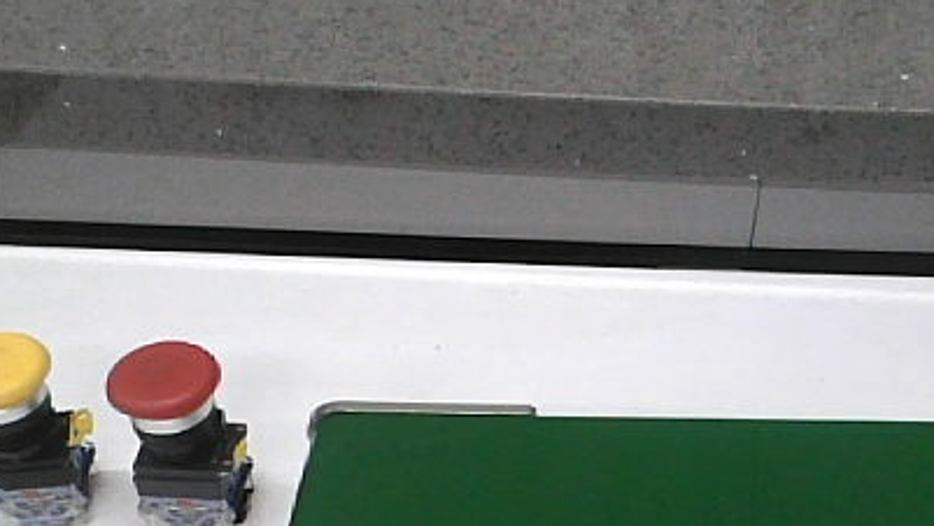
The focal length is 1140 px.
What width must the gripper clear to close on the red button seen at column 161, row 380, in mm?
About 37 mm
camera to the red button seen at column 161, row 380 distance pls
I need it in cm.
About 40.6 cm
